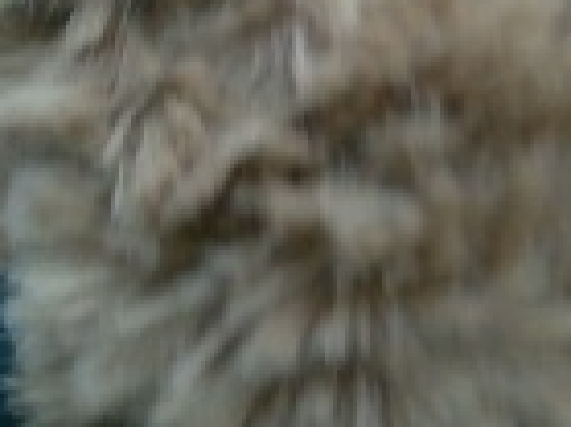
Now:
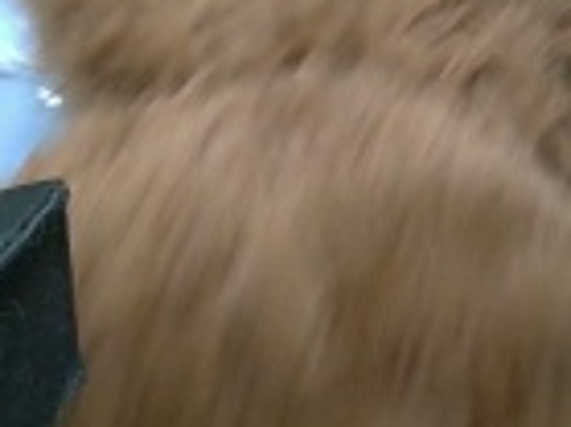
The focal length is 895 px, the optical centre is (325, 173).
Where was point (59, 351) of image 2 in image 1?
on the gripper
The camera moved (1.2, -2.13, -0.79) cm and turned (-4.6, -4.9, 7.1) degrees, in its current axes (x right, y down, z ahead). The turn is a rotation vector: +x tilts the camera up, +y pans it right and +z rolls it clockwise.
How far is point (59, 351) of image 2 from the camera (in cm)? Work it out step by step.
Same point in image 1: it moves with the camera, so can't triangulate
Depth ~ 9.1 cm
